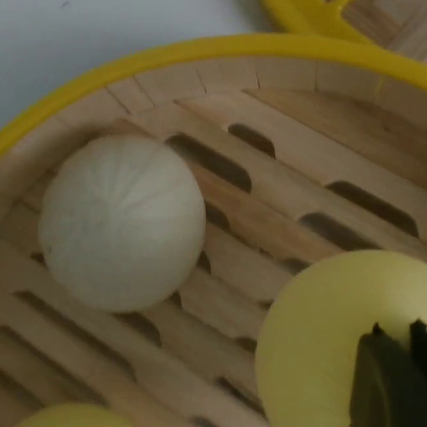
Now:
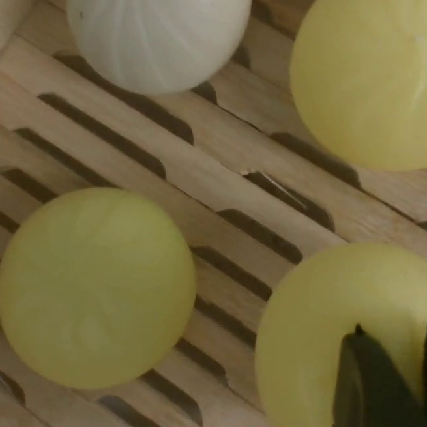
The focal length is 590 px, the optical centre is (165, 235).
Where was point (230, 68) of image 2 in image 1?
[195, 275]
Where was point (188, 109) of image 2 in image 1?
[155, 312]
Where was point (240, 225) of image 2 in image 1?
out of view
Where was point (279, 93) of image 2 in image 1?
[241, 300]
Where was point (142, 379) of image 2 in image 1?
out of view
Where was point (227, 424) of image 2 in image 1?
out of view
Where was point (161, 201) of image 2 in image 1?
[132, 402]
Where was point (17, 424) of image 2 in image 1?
out of view
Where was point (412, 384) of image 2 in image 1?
on the gripper
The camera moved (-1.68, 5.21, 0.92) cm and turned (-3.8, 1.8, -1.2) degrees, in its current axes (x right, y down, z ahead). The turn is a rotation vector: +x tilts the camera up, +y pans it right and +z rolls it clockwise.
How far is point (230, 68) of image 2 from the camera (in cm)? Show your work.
Match in image 1: (195, 275)
Lens distortion: small
Corrected for the turn = (195, 275) rotated by (3.8, -1.8, 1.2) degrees = (176, 236)
Parallax in y = 236 - 68 = 168 px
Pixels from centre = 236 - 235 = 1 px
Depth = (focal length * move down - pixels from centre * move ahead) / parallax = (590 * 5.21 - 1 * 0.92) / 168 = (3073.9 - 0.92) / 168 = 3072.98 / 168 = 18.3 cm
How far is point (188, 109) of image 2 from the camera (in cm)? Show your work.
Match in image 1: (155, 312)
Lens distortion: small
Corrected for the turn = (155, 312) rotated by (3.8, -1.8, 1.2) degrees = (135, 272)
Parallax in y = 272 - 109 = 163 px
Pixels from centre = 272 - 235 = 37 px
Depth = (focal length * move down - pixels from centre * move ahead) / parallax = (590 * 5.21 - 37 * 0.92) / 163 = (3073.9 - 34.04) / 163 = 3039.86 / 163 = 18.6 cm
